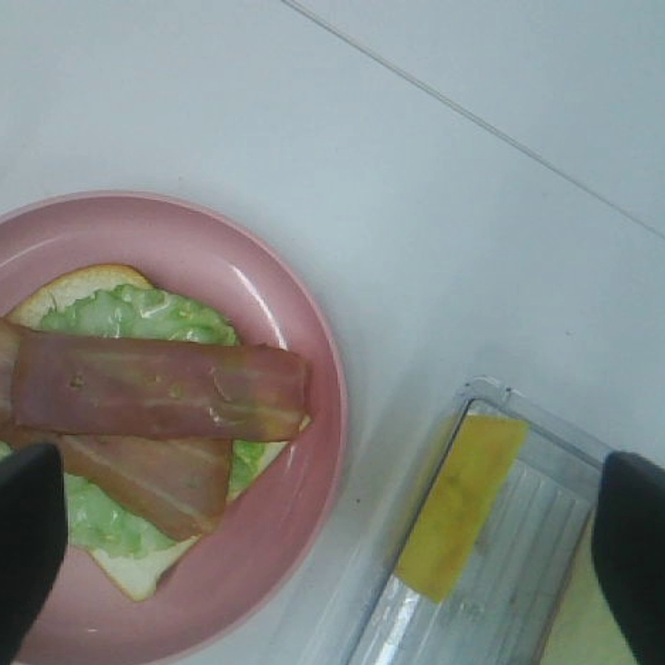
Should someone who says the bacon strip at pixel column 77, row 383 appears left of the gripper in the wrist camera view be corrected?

no

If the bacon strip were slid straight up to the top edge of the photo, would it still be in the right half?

no

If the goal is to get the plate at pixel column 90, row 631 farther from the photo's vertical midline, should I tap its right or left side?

right

